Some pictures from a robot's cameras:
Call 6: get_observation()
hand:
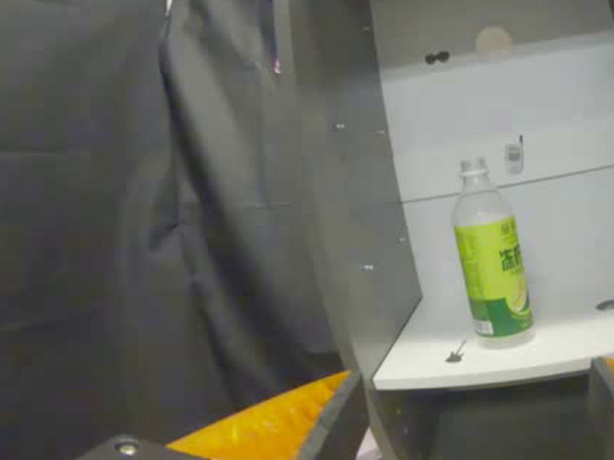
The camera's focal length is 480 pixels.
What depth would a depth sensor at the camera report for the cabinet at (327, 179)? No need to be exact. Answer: The camera is 45 cm from the cabinet at (327, 179).
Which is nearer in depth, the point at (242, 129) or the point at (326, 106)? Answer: The point at (326, 106) is closer.
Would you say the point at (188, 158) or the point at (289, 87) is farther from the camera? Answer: I think the point at (188, 158).
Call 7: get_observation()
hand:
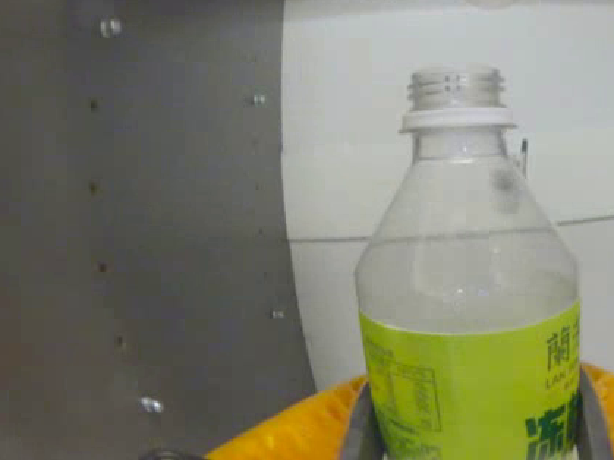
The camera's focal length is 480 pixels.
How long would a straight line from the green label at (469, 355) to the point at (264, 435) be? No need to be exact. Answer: Roughly 6 cm in a straight line.
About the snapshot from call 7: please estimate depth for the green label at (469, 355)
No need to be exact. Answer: Its depth is about 10 cm.
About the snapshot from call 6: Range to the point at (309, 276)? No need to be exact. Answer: 113 cm from the camera.
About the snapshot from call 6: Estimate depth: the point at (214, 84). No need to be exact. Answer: I'd say 123 cm.
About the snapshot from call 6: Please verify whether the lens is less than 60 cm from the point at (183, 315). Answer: No.
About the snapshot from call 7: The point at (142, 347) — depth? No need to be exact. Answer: 19 cm or so.
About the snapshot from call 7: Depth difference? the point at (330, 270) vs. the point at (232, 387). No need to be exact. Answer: That's about 11 cm.
